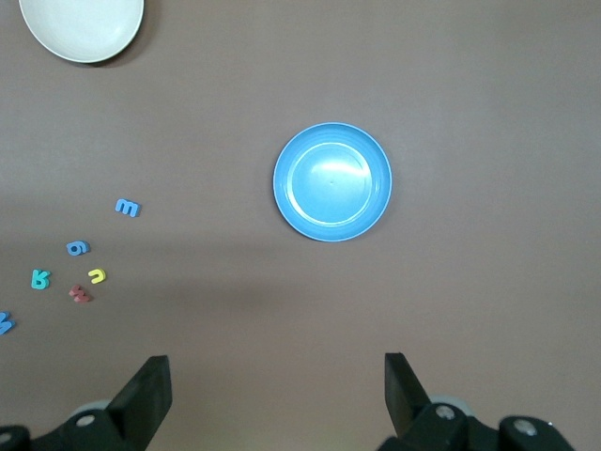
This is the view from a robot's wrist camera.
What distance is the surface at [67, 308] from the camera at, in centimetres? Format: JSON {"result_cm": 65.3}
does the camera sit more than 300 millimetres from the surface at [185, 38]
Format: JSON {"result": true}
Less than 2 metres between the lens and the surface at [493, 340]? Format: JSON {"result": true}
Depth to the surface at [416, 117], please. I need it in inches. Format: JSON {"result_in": 24.2}
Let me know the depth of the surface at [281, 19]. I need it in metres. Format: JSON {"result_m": 0.599}
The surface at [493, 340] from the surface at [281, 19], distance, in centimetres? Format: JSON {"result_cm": 67.3}
